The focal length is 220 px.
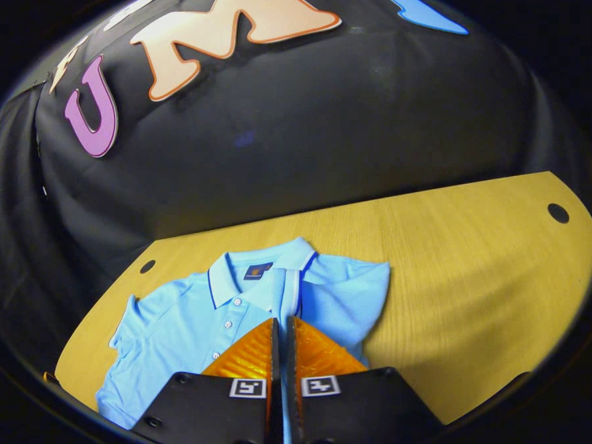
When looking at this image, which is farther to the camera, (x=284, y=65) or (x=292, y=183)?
(x=292, y=183)

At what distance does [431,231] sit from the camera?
25.2cm

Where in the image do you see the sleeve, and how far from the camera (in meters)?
(346,296), 0.200 meters

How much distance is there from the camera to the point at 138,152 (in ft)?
1.136

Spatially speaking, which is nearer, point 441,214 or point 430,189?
point 441,214

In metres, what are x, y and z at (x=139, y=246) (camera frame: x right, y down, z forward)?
(-0.529, 0.093, 0.575)

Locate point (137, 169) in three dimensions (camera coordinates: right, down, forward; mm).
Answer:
(-362, -140, 375)

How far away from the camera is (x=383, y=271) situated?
0.688 ft

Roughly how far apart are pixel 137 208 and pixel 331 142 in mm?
519

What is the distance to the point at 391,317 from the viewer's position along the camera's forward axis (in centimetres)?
17.2

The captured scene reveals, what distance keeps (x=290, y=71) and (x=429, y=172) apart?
297 millimetres

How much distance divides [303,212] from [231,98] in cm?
27.9

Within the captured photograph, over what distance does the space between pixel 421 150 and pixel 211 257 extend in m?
0.441

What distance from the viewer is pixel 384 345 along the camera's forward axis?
0.149 metres

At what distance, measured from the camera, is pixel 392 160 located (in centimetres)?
31.5

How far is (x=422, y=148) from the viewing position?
11.31 inches

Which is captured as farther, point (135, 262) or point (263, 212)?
point (135, 262)

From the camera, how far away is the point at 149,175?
0.384 meters
